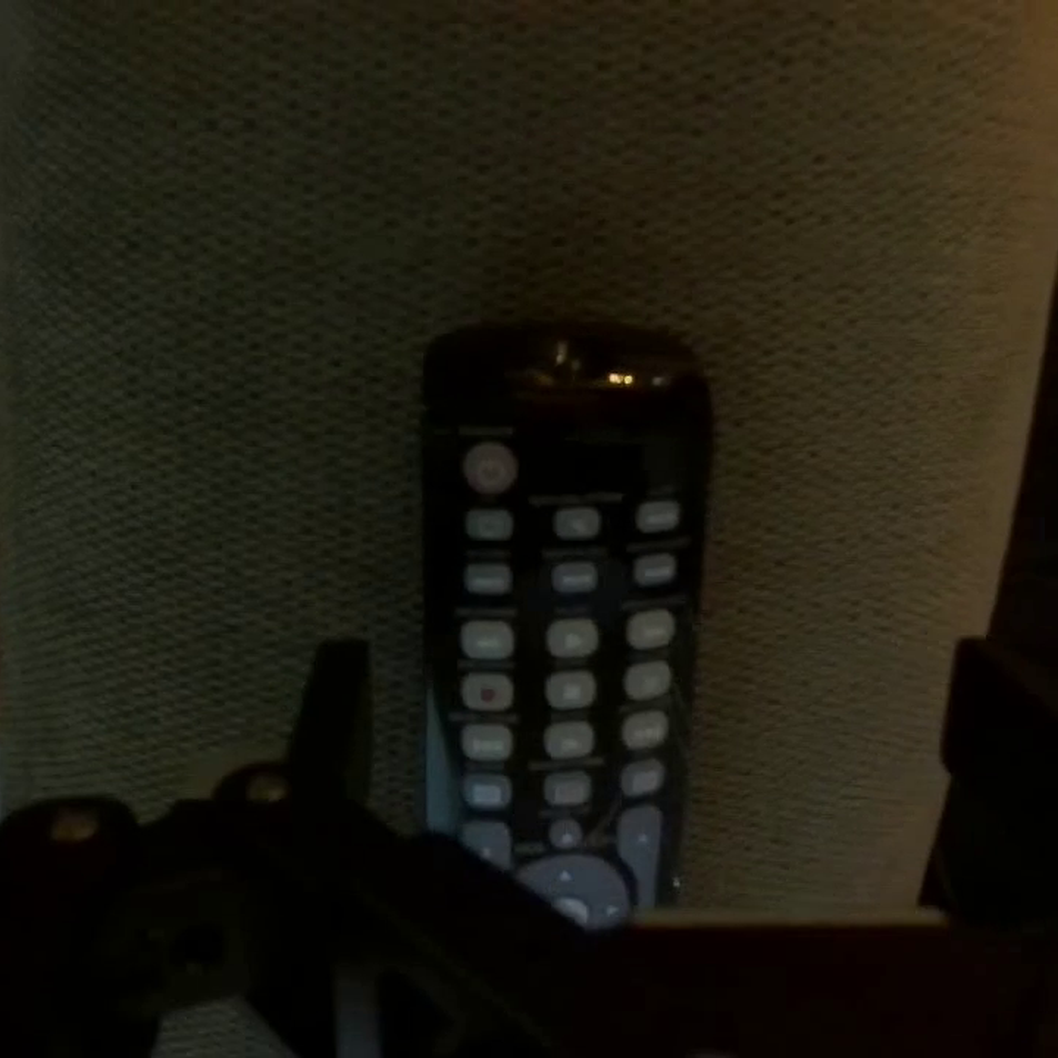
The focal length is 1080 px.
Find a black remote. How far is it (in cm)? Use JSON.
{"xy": [565, 406], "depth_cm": 17.9}
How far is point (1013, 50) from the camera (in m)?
0.217
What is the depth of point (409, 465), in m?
0.203
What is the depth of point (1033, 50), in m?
0.223
